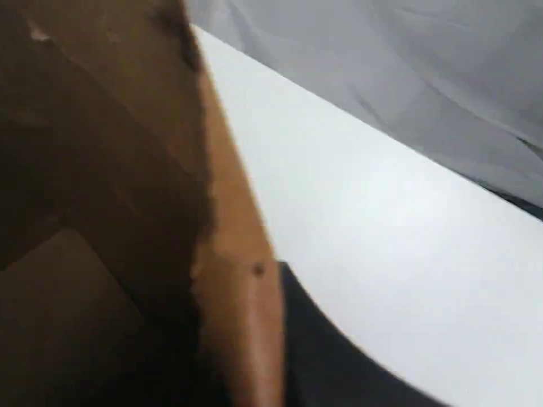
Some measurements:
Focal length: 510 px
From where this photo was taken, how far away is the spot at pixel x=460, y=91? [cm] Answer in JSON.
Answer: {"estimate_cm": 115.3}
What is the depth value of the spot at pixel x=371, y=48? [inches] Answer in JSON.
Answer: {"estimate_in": 46.5}
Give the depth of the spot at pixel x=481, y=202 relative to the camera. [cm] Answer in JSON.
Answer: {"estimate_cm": 34.6}
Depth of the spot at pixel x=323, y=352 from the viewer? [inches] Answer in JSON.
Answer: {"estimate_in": 3.1}
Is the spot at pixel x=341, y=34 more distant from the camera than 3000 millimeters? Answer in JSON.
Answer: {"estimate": false}
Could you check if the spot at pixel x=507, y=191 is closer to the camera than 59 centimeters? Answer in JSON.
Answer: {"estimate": false}
